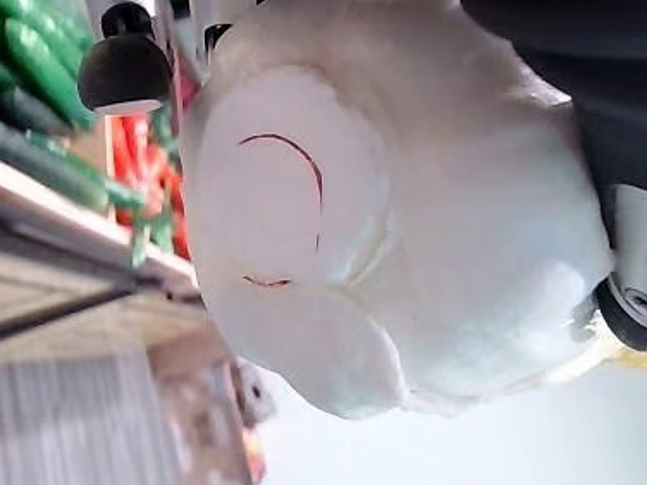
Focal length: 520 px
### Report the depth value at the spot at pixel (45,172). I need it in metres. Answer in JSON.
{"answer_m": 0.523}

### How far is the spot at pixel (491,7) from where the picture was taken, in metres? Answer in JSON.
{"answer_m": 0.062}

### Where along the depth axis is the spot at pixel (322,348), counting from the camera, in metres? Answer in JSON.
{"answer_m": 0.100}

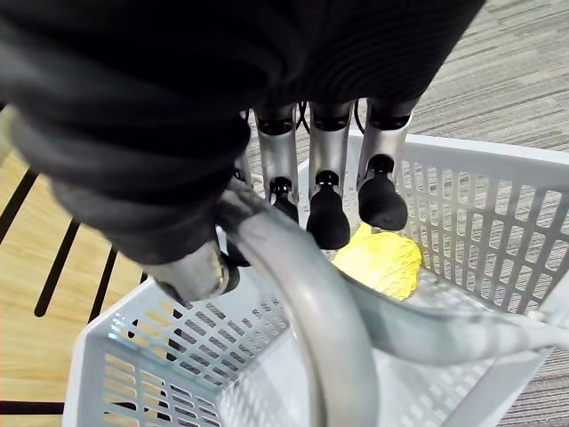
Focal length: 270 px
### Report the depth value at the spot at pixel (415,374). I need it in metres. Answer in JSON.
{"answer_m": 0.307}

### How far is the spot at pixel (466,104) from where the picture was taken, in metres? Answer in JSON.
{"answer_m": 0.745}

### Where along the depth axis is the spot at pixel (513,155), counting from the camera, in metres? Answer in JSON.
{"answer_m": 0.196}

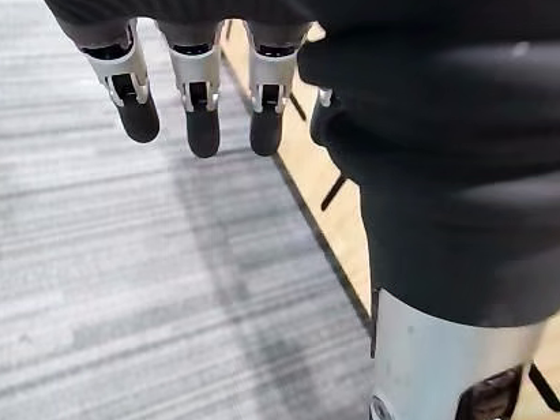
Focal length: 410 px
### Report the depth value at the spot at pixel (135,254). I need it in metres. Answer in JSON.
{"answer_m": 0.659}

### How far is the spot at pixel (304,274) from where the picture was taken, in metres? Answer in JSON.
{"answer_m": 0.738}

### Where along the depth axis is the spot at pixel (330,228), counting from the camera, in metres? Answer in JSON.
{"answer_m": 0.747}

